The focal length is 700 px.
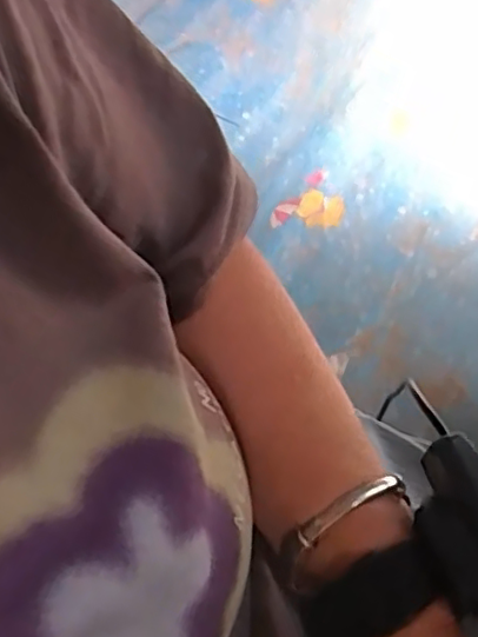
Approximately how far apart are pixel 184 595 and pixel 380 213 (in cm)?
89.5

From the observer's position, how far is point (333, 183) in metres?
1.085

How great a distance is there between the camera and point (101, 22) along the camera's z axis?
0.265 metres

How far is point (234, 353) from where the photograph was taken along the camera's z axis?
0.971 ft

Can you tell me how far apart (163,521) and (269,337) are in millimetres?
106

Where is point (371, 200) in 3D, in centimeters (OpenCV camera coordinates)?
(20.6, -18.3, 106.2)

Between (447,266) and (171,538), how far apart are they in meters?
0.793

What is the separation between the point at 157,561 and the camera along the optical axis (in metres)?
0.211

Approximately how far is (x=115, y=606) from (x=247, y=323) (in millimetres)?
131

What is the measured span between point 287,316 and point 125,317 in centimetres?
9.2

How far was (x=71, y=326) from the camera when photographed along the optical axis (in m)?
0.230

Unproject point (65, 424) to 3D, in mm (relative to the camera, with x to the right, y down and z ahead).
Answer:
(-48, 30, 216)

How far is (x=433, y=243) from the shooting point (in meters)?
0.977

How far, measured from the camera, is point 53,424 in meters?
0.214

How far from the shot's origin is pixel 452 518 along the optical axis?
0.254 m

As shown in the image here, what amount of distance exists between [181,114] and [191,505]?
0.156 metres

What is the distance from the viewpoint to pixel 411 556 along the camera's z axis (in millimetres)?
257

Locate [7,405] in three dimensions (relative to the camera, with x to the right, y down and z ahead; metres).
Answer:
(-0.060, 0.023, 0.206)
